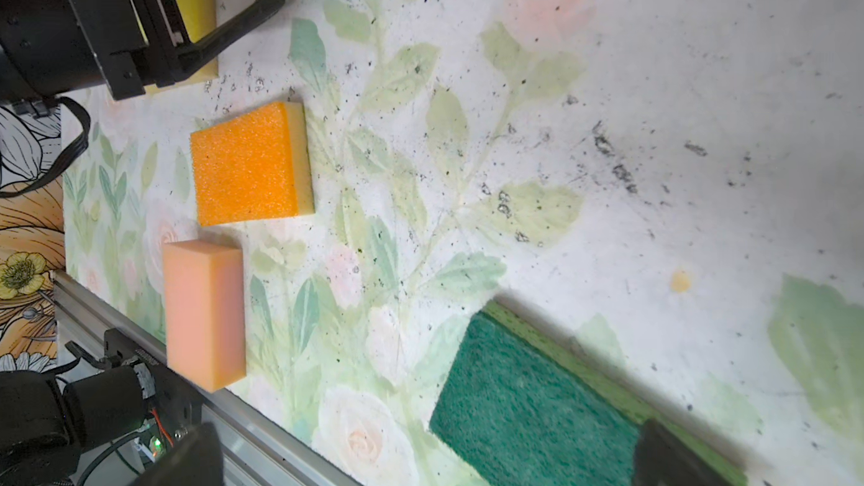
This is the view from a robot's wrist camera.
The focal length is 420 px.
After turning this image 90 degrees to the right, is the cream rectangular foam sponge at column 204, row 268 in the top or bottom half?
top

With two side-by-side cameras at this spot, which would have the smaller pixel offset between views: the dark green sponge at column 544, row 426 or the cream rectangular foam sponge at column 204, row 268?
the cream rectangular foam sponge

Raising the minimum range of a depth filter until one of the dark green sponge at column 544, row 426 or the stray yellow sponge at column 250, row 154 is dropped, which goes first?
the dark green sponge

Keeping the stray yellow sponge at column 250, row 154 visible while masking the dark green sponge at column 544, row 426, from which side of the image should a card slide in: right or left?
right

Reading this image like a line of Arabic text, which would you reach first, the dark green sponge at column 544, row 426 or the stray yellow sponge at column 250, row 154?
the dark green sponge

